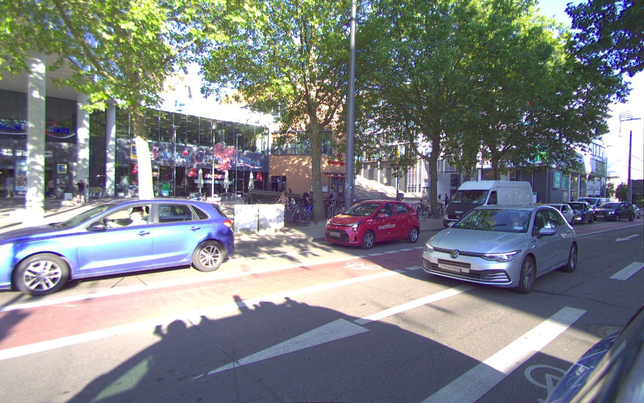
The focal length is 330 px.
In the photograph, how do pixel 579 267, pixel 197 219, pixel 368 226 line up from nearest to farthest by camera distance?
pixel 197 219, pixel 579 267, pixel 368 226

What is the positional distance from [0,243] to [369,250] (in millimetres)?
7885

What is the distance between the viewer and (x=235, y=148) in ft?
143

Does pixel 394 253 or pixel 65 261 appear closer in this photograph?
pixel 65 261

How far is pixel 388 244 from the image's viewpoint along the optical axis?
10960 millimetres

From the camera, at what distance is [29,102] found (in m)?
19.7

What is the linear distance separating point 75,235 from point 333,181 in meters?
44.9

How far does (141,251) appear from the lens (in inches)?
236

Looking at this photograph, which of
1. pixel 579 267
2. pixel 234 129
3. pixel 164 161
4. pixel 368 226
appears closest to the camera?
pixel 579 267

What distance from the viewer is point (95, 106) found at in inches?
428

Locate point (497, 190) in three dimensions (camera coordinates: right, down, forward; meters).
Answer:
(8.43, -0.32, 15.58)

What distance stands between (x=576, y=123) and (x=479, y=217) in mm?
26621

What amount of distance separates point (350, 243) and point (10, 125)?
36256mm

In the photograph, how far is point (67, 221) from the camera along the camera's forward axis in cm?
613

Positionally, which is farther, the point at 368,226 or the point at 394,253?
the point at 368,226

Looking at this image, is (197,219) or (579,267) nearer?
(197,219)

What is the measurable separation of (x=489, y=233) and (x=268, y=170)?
138 ft

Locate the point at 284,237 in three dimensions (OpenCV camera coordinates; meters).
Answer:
(-1.14, 1.30, 11.37)

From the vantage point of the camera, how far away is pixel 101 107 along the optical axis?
36.0 feet

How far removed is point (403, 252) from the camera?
371 inches

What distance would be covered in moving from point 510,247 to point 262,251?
241 inches

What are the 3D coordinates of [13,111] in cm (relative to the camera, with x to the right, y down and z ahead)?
(-3171, -862, 3472)

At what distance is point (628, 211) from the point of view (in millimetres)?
28462
